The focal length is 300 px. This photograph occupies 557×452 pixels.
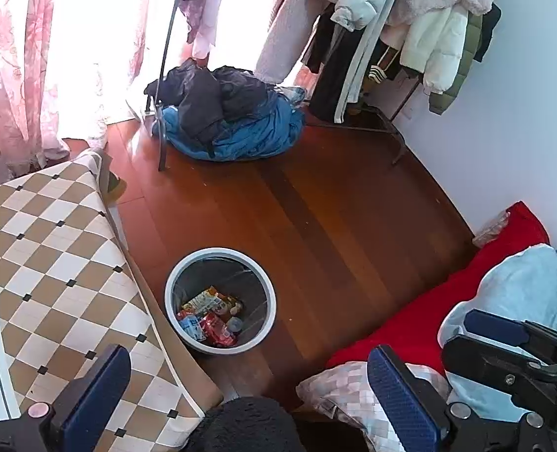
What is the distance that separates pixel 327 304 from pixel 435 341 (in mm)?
525

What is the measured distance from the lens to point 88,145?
1056 mm

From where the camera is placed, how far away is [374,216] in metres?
1.390

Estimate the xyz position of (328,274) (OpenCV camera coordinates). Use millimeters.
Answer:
(187, 177, 1107)

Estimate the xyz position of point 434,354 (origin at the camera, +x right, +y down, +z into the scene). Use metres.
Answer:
(0.317, 0.241, 0.504)

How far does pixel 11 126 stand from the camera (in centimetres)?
69.3

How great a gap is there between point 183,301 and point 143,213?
0.403 metres

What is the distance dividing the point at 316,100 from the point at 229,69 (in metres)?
0.384

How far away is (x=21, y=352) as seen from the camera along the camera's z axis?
287 millimetres

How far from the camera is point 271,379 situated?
0.817m

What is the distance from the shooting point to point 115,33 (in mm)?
792

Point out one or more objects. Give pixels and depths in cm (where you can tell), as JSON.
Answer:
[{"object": "chequered cloth", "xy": [13, 300], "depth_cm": 32.0}, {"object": "red blanket", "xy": [441, 305]}, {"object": "coat rack", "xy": [392, 24], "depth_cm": 100.0}, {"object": "checked pillow", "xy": [348, 394], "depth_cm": 49.4}, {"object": "round grey waste bin", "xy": [175, 283], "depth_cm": 62.5}]

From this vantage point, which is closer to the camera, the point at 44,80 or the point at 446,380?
the point at 446,380

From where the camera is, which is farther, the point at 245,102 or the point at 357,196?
the point at 357,196

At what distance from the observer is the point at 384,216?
1.417m

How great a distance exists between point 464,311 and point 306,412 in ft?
1.588

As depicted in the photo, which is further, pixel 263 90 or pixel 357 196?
pixel 357 196

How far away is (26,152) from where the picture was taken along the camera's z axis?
816 millimetres
